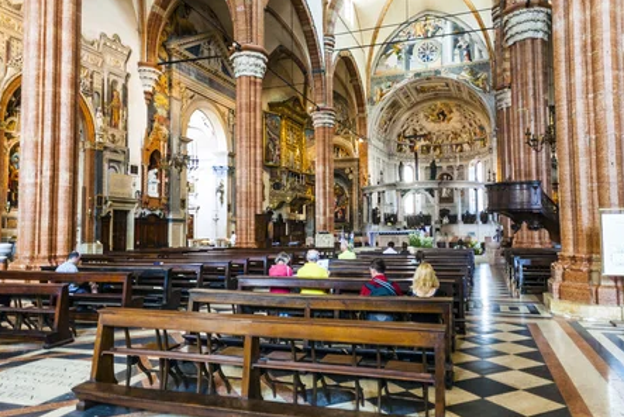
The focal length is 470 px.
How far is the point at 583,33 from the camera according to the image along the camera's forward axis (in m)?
6.81

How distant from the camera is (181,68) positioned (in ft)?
67.4

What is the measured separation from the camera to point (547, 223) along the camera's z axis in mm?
11042

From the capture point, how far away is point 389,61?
1184 inches

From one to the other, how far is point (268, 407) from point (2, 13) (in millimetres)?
15217

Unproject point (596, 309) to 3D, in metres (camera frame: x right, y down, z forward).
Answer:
(3.99, 1.41, 6.45)

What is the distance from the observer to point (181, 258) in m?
9.76

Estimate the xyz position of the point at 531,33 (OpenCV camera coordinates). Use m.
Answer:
(6.11, -4.87, 12.74)

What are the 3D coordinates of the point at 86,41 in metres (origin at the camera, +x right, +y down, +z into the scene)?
(-7.77, -5.77, 16.19)

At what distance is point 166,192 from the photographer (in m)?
20.0

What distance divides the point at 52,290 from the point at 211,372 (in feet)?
8.33

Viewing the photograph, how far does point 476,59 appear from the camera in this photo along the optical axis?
1105 inches

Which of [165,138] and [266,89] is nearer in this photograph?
[165,138]

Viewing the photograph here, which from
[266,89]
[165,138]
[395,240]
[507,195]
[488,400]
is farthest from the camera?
[266,89]

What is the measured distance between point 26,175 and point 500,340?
26.2 feet

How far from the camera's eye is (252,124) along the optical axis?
50.6 feet

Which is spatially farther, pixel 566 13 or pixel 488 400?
pixel 566 13

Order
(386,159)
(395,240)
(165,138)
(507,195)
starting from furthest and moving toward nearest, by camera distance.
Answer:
(386,159), (395,240), (165,138), (507,195)

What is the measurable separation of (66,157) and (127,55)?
1103 centimetres

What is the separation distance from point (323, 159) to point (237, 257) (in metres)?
12.8

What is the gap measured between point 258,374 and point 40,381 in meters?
2.15

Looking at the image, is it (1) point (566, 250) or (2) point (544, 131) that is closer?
(1) point (566, 250)

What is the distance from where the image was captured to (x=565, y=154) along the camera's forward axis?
723 cm
